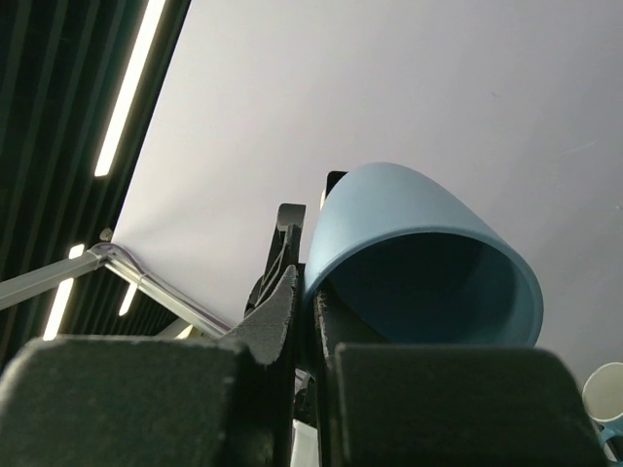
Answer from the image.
depth of the spot at x=203, y=331 Answer: around 83.3 cm
Does the spot at x=506, y=269 or the spot at x=302, y=188 sit farther from the camera? Answer: the spot at x=302, y=188
Estimate the distance from the camera to the spot at x=584, y=288. Answer: around 60.3 cm
What's the range from the camera to the spot at x=33, y=231? Answer: around 225.6 cm
closer to camera: the spot at x=86, y=46 or the spot at x=535, y=265? Answer: the spot at x=535, y=265
How much distance lies between the spot at x=203, y=331 and the spot at x=33, y=231, point to point? Answer: around 203.2 cm
Estimate how far the spot at x=535, y=265 lies from the spot at x=584, y=288 in the physical scene. Answer: around 8.0 cm
